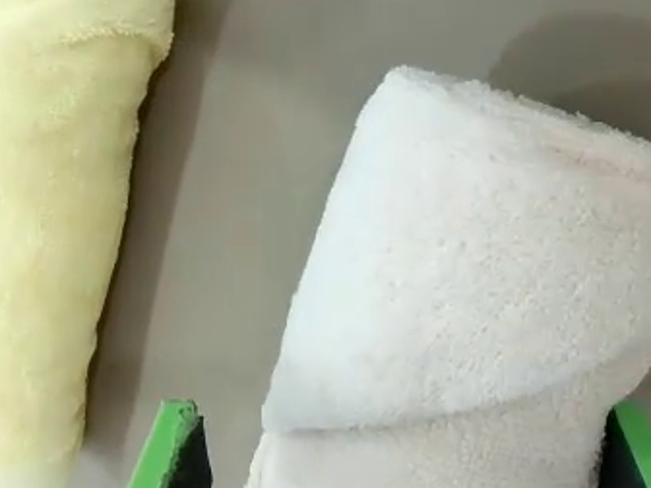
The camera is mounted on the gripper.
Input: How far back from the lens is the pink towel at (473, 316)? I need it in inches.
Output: 4.4 inches
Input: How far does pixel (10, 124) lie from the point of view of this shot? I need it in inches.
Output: 7.8 inches
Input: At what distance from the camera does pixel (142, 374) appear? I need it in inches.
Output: 10.6 inches
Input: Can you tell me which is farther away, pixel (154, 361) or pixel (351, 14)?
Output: pixel (154, 361)
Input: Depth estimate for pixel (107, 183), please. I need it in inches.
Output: 9.2 inches
